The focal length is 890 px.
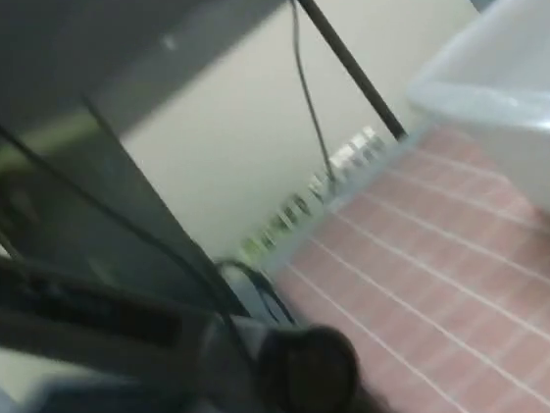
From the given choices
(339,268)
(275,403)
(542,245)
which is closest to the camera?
(275,403)

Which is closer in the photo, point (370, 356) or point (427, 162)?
point (370, 356)

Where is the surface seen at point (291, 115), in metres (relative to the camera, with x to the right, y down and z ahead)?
(0.020, -0.105, 1.042)

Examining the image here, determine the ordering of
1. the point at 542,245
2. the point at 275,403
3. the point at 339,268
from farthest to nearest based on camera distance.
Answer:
the point at 339,268 > the point at 542,245 > the point at 275,403

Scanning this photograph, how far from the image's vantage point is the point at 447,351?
25.00 inches

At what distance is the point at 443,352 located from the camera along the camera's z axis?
0.637 metres

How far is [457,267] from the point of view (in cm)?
72.1

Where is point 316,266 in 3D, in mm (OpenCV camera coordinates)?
(41, 60, 900)

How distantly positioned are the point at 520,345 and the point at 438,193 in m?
0.286

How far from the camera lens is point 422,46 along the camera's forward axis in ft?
3.482

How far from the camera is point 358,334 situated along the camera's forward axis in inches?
29.19

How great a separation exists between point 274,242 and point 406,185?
7.46 inches

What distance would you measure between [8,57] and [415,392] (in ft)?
1.846

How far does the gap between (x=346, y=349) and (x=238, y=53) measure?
22.43 inches

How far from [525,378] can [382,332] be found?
6.98 inches

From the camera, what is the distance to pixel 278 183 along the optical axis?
1051 millimetres

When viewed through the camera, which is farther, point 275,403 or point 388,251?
point 388,251

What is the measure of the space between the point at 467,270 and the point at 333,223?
0.272m

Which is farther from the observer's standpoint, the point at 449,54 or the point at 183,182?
the point at 183,182

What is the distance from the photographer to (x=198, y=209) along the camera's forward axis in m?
1.033

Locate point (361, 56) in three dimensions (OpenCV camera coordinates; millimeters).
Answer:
(100, -175, 1047)

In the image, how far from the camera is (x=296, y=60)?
40.42 inches

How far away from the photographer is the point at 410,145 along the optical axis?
988mm
